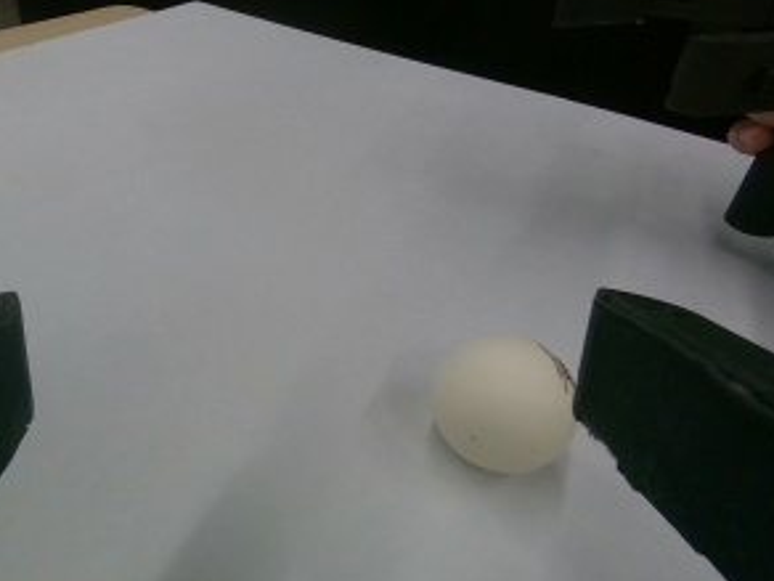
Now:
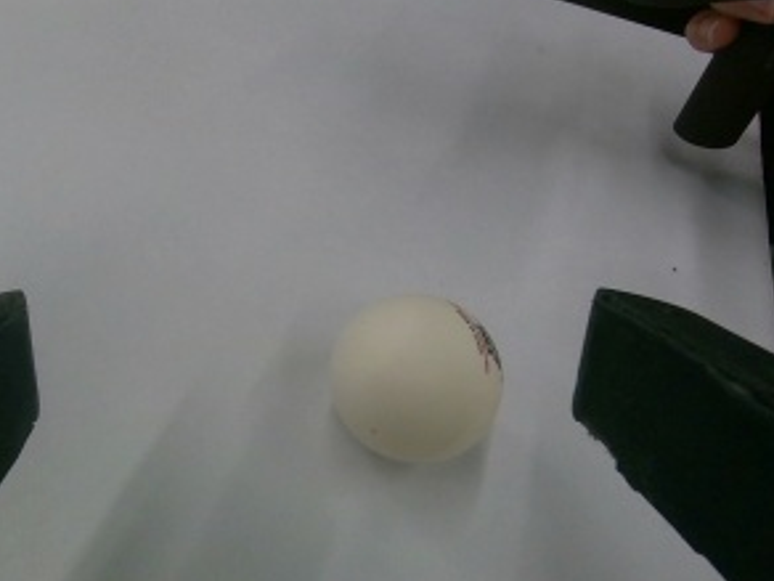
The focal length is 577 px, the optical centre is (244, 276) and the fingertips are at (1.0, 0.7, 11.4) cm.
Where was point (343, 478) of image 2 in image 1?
[442, 486]
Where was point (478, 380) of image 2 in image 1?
[560, 398]
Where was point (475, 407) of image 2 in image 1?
[558, 420]
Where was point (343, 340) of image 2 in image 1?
[441, 371]
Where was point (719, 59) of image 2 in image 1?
[760, 160]
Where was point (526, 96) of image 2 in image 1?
[584, 191]
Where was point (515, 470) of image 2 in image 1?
[593, 490]
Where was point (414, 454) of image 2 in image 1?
[507, 460]
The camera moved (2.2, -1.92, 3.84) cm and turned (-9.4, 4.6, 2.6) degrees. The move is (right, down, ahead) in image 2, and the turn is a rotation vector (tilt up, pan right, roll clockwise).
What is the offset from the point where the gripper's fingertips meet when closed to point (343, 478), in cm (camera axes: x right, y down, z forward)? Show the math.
Same point in image 1: (442, 486)
Lens distortion: small
Corrected for the turn = (442, 486) rotated by (9.4, -4.6, -2.6) degrees = (391, 373)
Parallax in y = 373 - 478 = -105 px
Pixels from centre = 373 - 276 = 97 px
Depth = (focal length * move down - pixels from centre * move ahead) / parallax = (577 * (-1.92) - 97 * 3.84) / (-105) = (-1107.84 - 372.48) / (-105) = -1480.32 / (-105) = 14.1 cm
Right of the camera = (x - centre x) * depth / focal length = (343 - 244) * 14.1 / 577 = 2.4 cm
Down from the camera = (y - centre y) * depth / focal length = (478 - 276) * 14.1 / 577 = 4.9 cm
From the fingertips = (right, down, depth) - fingertips = (2.4, 4.9, 14.1) - (1.0, 0.7, 11.4) = (1.4, 4.2, 2.7) cm
Would the fingertips close on that exact spot? no
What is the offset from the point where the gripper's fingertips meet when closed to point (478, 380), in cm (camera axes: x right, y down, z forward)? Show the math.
Same point in image 1: (560, 398)
Lens distortion: small
Corrected for the turn = (560, 398) rotated by (9.4, -4.6, -2.6) degrees = (500, 286)
Parallax in y = 286 - 380 = -94 px
Pixels from centre = 286 - 276 = 10 px
Depth = (focal length * move down - pixels from centre * move ahead) / parallax = (577 * (-1.92) - 10 * 3.84) / (-94) = (-1107.84 - 38.4) / (-94) = -1146.24 / (-94) = 12.2 cm
Right of the camera = (x - centre x) * depth / focal length = (478 - 244) * 12.2 / 577 = 4.9 cm
Down from the camera = (y - centre y) * depth / focal length = (380 - 276) * 12.2 / 577 = 2.2 cm
From the fingertips = (right, down, depth) - fingertips = (4.9, 2.2, 12.2) - (1.0, 0.7, 11.4) = (3.9, 1.5, 0.8) cm
Would the fingertips close on that exact spot? maybe
